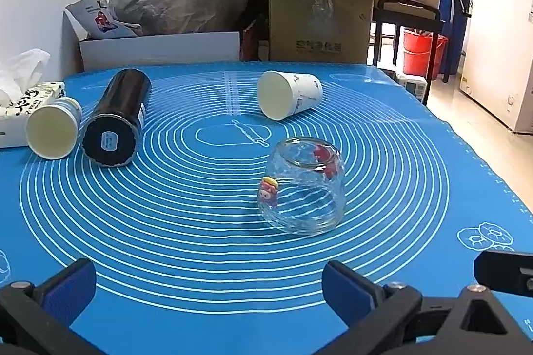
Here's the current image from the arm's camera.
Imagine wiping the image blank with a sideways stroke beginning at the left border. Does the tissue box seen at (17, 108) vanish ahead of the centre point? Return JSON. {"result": "yes"}
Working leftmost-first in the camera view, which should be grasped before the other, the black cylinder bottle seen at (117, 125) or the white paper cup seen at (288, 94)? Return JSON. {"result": "the black cylinder bottle"}
